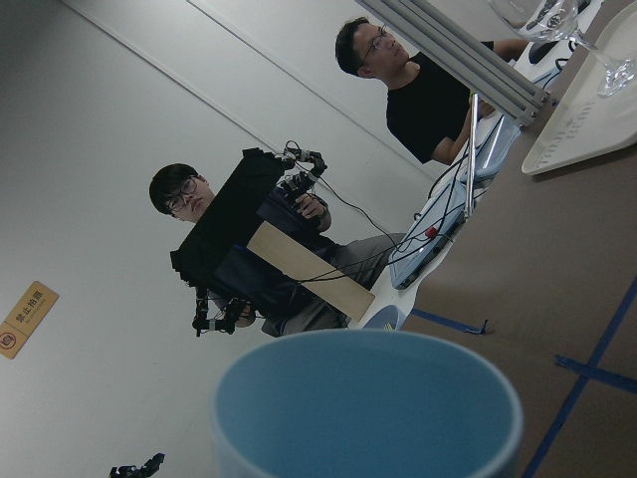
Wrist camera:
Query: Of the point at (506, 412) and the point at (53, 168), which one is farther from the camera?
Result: The point at (53, 168)
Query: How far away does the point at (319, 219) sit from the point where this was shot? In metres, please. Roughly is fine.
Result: Approx. 1.7m
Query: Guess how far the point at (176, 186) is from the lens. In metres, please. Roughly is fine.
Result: Approx. 1.7m
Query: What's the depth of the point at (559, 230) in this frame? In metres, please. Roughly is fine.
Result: Approx. 0.5m
